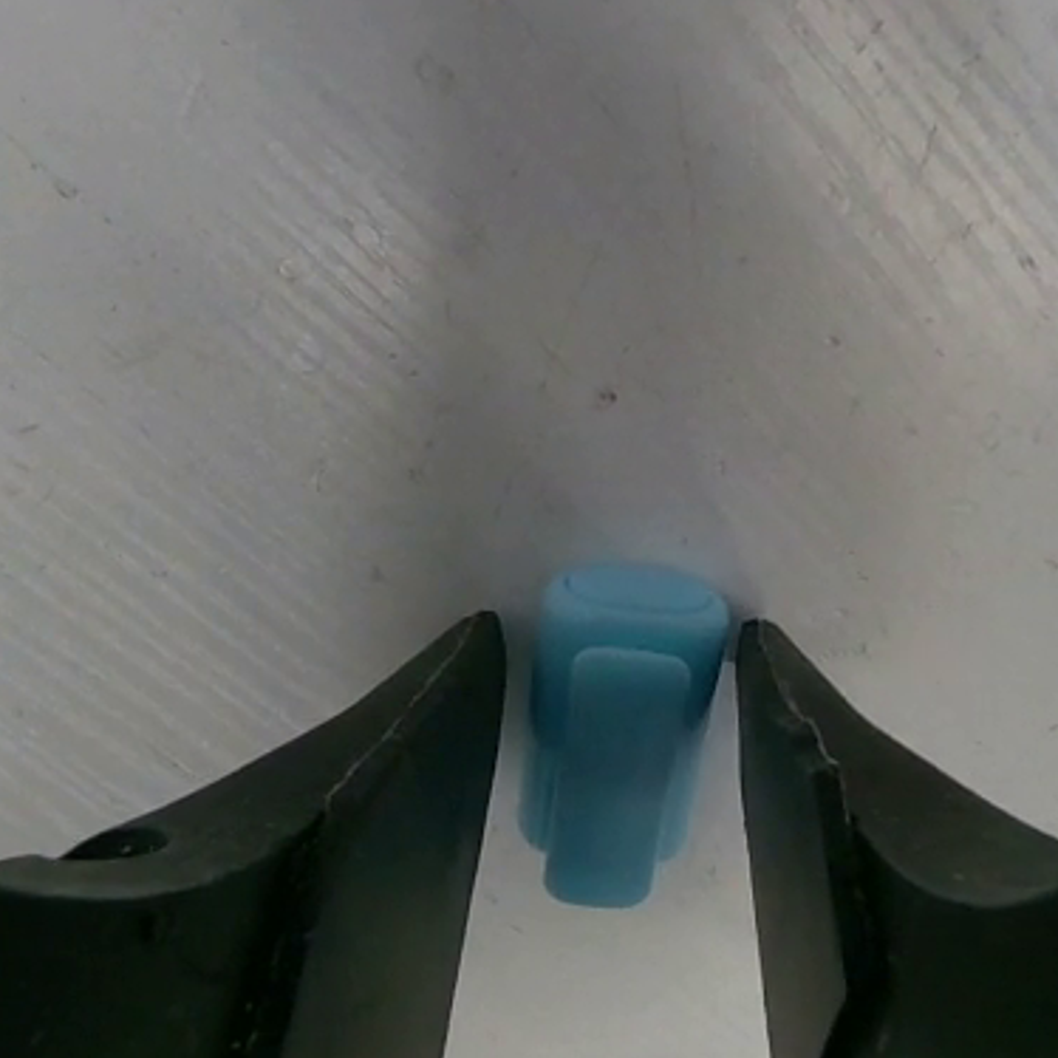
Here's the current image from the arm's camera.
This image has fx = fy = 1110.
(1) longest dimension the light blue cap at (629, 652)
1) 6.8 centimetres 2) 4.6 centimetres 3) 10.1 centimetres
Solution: 2) 4.6 centimetres
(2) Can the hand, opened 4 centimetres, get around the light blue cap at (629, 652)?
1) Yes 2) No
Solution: 1) Yes
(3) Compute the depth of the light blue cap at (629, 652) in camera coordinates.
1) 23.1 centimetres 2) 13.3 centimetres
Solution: 2) 13.3 centimetres
